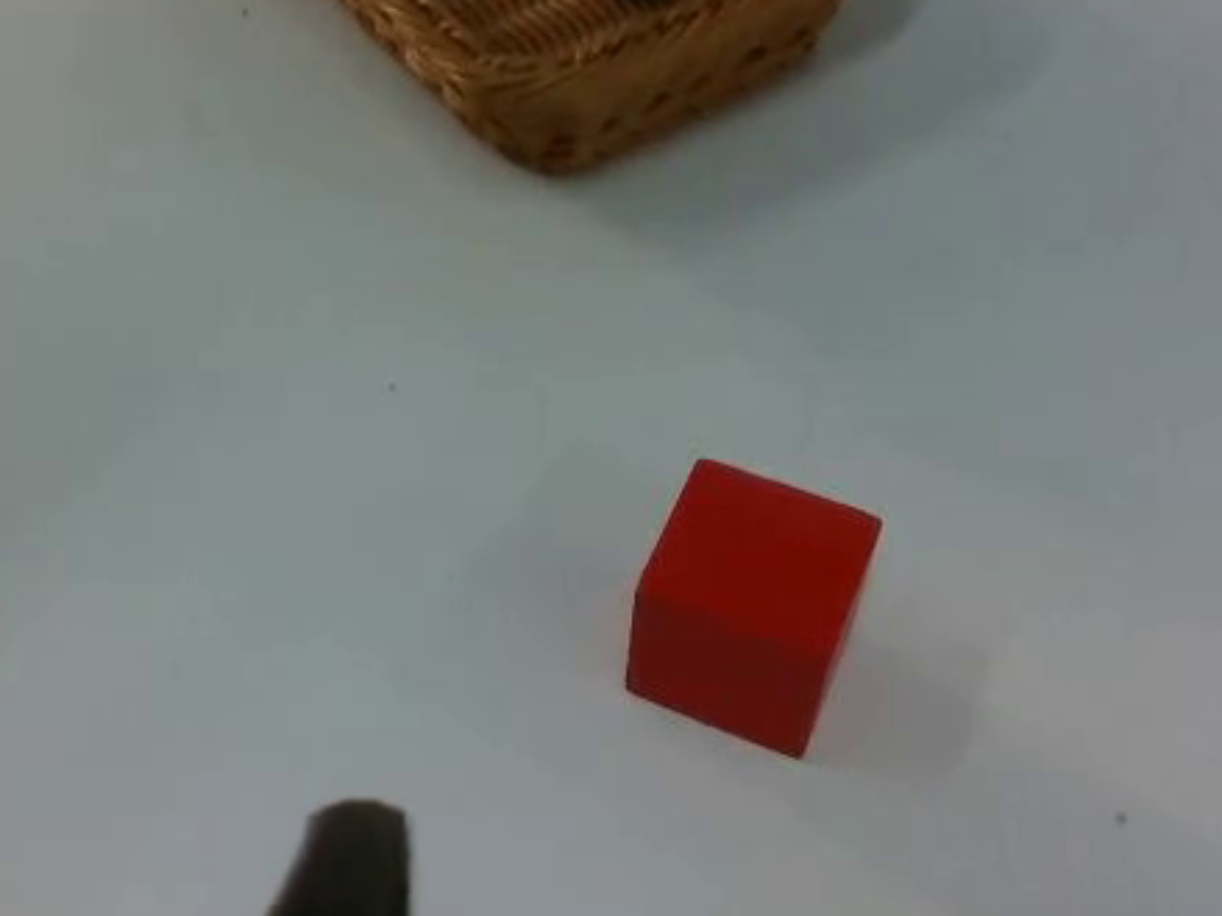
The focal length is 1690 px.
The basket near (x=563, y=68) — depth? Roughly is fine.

53 centimeters

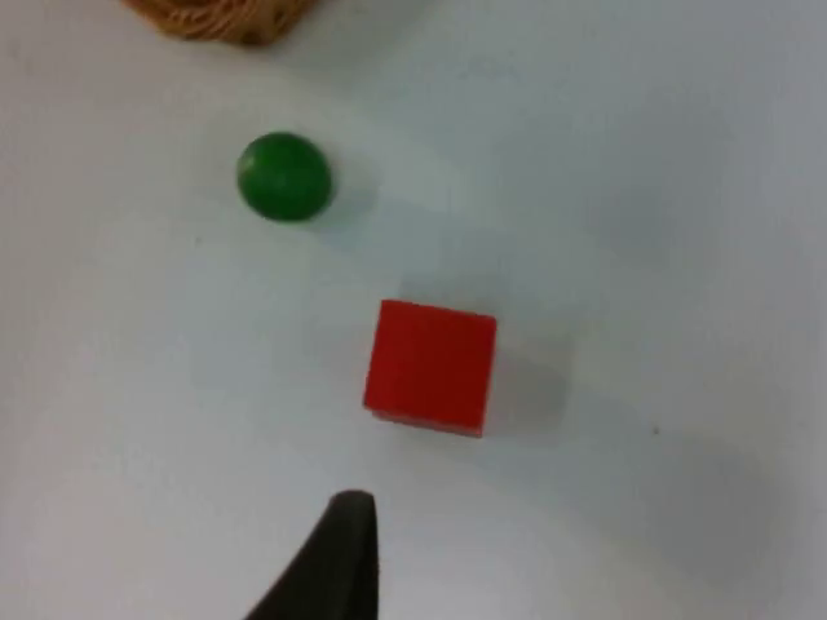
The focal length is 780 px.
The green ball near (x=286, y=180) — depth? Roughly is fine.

36 centimeters

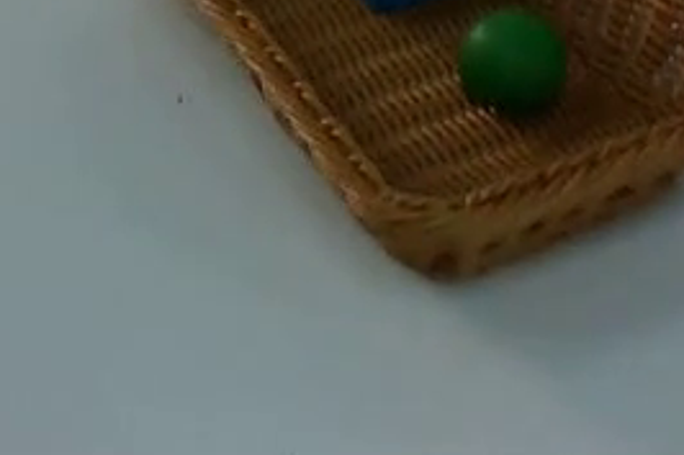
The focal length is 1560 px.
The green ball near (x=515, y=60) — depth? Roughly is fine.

65 centimeters

